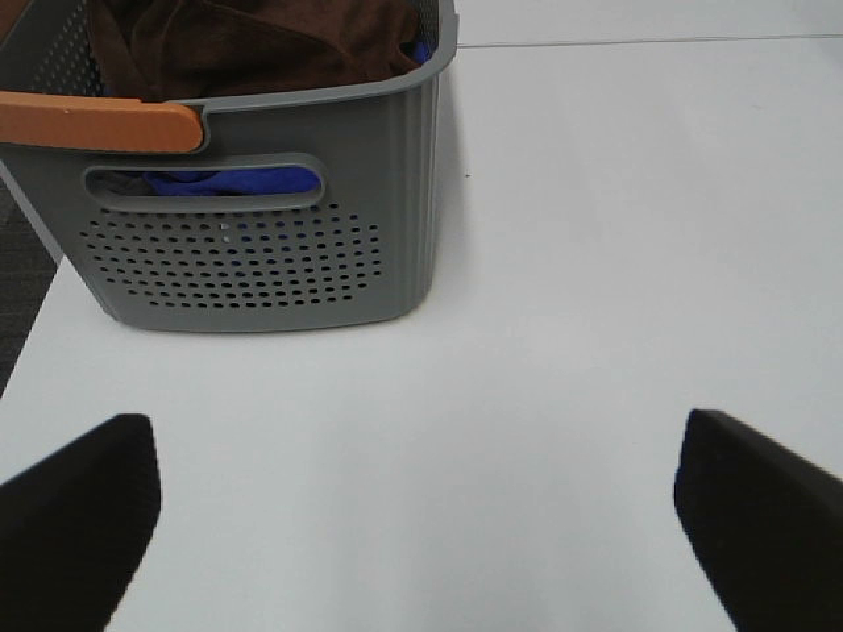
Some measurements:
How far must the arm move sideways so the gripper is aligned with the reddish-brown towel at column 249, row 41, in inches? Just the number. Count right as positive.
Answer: -4.4
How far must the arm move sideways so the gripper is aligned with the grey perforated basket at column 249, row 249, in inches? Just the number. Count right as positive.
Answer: -3.8
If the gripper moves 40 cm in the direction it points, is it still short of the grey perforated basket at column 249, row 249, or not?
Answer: no
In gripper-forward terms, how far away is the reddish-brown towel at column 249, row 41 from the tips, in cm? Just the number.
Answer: 38.4
